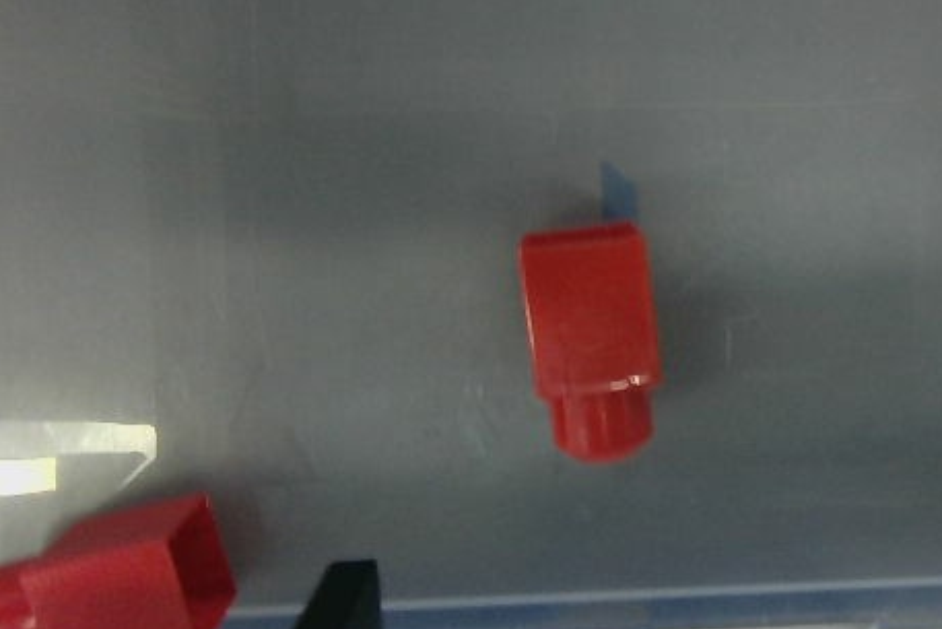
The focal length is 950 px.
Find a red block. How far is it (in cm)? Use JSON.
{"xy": [594, 339], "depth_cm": 23.4}
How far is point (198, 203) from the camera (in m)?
0.260
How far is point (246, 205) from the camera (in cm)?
26.0
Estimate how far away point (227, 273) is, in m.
0.262
